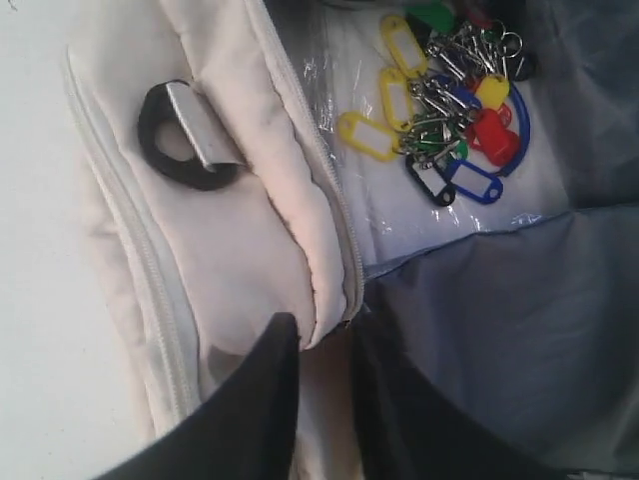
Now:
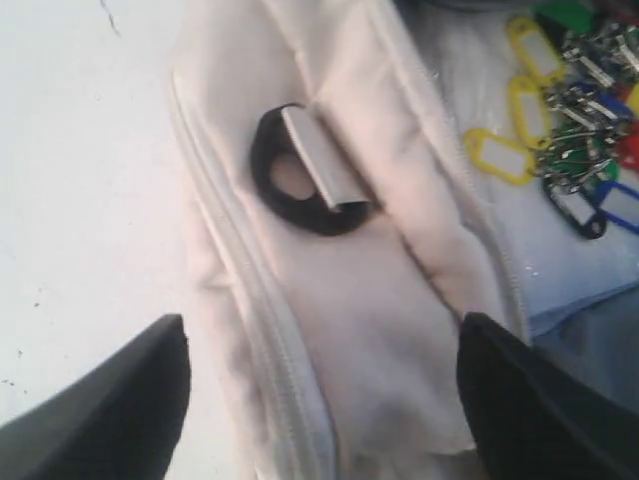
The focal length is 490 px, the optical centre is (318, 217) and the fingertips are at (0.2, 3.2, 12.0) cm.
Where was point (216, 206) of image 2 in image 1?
[104, 164]
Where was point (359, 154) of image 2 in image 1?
[234, 125]
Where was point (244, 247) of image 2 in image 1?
[128, 197]
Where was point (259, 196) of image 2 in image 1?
[144, 157]
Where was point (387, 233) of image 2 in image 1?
[254, 189]
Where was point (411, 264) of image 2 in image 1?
[273, 214]
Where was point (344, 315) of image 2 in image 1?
[212, 251]
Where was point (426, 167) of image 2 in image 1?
[286, 136]
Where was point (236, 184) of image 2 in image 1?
[123, 146]
